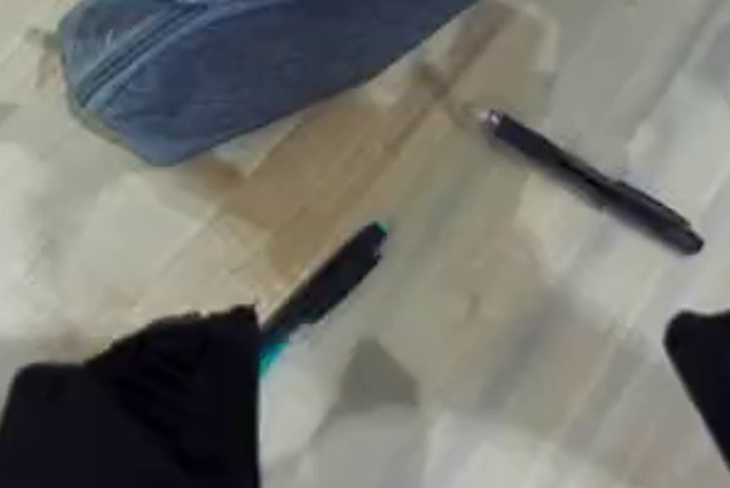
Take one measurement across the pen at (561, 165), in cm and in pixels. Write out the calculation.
Physical span ≈ 13.0 cm
Edge pixels: (483, 121), (701, 244)
Apparent span = √((701 − 483)² + (244 − 121)²) = 250 px
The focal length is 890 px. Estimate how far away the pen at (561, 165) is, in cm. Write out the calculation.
Depth = focal length × physical span / apparent span = 890 × 13.0 / 250 = 46.3 cm
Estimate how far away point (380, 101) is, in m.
0.427
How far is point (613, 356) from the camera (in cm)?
43.8
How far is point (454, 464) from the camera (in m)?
0.401
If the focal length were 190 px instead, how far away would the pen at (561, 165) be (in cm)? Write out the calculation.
Depth = focal length × physical span / apparent span = 190 × 13.0 / 250 = 9.9 cm
